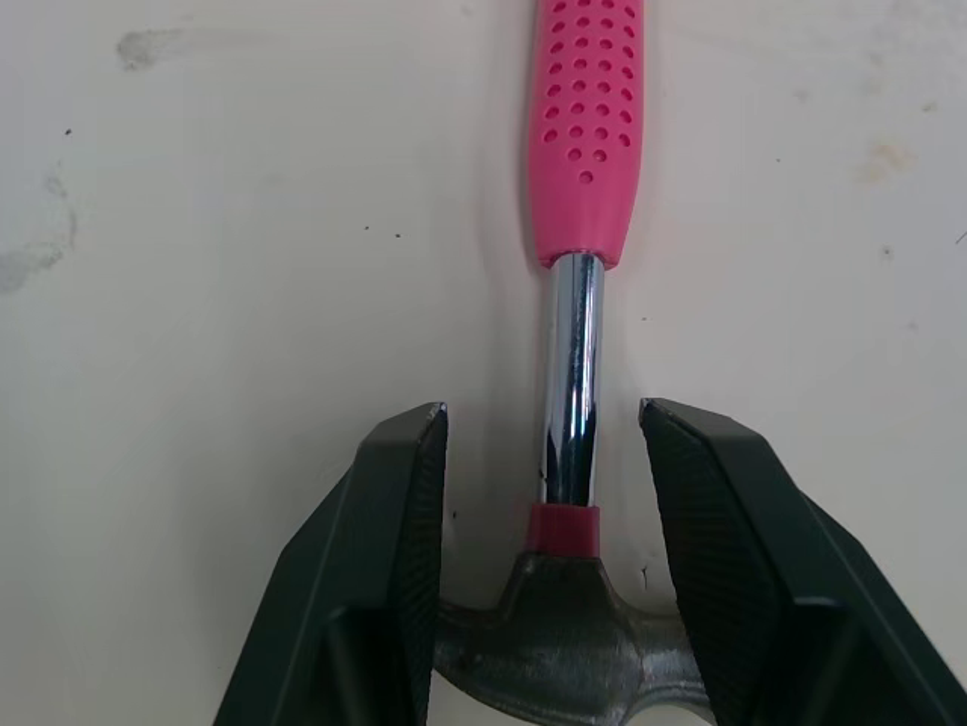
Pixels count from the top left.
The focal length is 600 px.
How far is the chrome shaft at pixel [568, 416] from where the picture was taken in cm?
10.4 centimeters
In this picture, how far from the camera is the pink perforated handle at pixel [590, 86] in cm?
10.8 centimeters
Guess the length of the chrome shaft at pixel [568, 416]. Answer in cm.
4.4 centimeters
